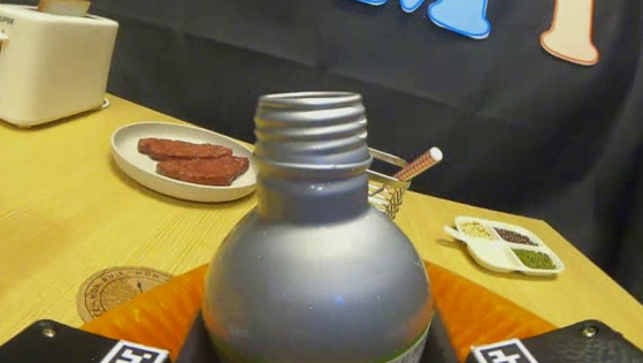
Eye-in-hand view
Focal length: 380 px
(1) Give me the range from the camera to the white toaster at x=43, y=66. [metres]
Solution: 0.338 metres or so.
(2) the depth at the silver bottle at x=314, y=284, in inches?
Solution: Estimated at 3.3 inches.
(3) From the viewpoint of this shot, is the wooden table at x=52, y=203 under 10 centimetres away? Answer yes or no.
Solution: No.
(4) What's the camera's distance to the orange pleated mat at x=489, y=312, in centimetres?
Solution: Somewhere near 10.1 centimetres.
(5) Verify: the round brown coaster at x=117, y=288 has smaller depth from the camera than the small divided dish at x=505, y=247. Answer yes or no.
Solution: Yes.
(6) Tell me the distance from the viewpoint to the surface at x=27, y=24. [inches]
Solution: 11.7 inches.
